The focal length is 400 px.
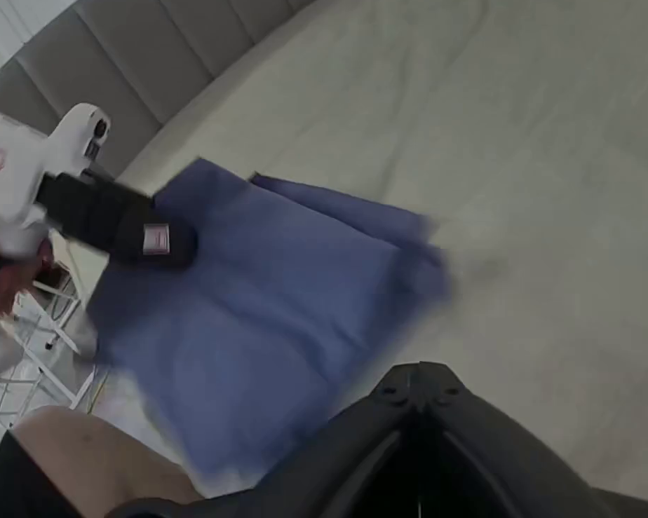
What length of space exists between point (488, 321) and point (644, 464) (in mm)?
111

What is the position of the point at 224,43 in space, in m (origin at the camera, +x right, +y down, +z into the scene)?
(-0.262, -0.499, 0.850)

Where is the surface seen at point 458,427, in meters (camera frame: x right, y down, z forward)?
(0.026, 0.036, 0.077)

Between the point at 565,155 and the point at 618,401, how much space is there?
0.555ft

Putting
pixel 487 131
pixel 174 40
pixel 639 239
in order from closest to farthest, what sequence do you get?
1. pixel 639 239
2. pixel 487 131
3. pixel 174 40

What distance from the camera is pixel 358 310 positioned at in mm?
239

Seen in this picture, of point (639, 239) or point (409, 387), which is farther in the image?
point (639, 239)

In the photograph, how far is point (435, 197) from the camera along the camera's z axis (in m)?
0.27

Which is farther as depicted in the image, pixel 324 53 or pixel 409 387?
pixel 324 53

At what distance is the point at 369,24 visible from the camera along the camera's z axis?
0.56m

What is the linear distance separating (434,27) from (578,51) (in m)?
0.22

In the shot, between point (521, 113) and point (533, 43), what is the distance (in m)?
0.12

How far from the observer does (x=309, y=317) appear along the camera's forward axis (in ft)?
0.83

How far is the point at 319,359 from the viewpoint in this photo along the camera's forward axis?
0.24 m

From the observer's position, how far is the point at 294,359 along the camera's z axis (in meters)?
0.25

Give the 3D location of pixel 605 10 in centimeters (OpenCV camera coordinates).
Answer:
(29.1, -26.5, 29.0)

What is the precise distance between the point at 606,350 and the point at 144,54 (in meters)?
0.93

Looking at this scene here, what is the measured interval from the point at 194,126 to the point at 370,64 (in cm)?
37.8

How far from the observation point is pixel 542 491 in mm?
54

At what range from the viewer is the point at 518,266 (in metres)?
0.21

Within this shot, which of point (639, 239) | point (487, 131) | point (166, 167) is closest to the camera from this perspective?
point (639, 239)

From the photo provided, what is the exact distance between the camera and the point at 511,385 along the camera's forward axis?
0.581 feet

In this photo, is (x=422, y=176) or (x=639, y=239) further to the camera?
(x=422, y=176)
